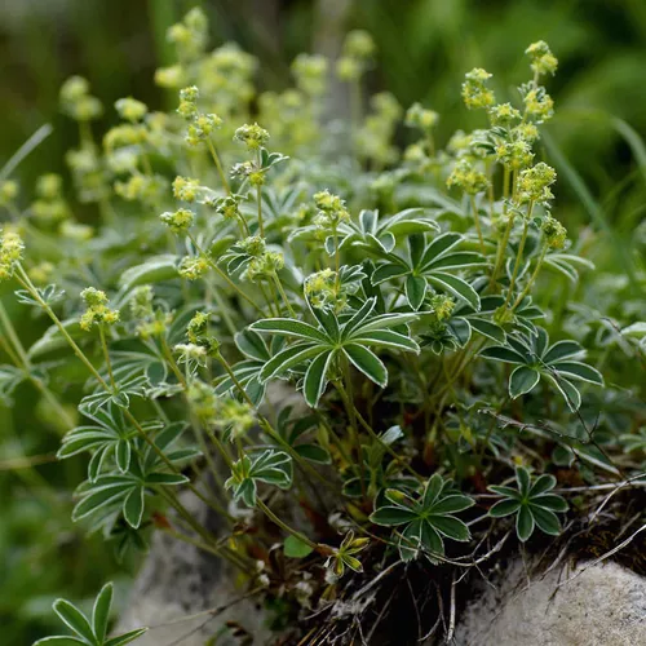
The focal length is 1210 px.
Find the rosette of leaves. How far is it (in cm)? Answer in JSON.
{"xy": [335, 345], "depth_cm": 31.5}
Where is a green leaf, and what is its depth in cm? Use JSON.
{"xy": [290, 328], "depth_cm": 31.8}
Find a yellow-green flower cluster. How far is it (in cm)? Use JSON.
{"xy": [197, 118], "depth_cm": 32.9}
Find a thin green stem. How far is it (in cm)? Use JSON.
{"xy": [520, 255], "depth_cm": 32.7}
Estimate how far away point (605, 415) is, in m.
0.389
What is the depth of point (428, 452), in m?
0.359
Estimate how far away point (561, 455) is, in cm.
36.2
